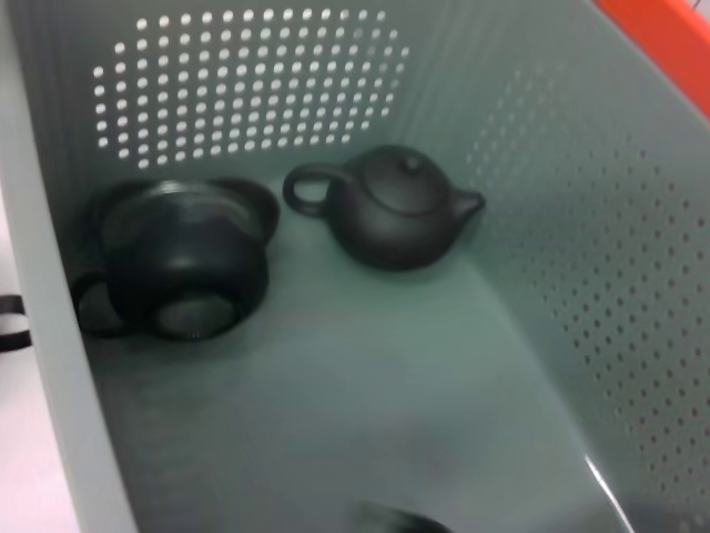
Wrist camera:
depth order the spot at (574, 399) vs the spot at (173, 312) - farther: the spot at (574, 399)
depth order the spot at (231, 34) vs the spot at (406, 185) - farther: the spot at (406, 185)
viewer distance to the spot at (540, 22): 33.1 cm
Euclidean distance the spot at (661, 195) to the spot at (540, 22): 10.3 cm
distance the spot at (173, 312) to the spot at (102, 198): 7.5 cm
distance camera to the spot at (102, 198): 34.2 cm
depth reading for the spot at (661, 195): 30.0 cm
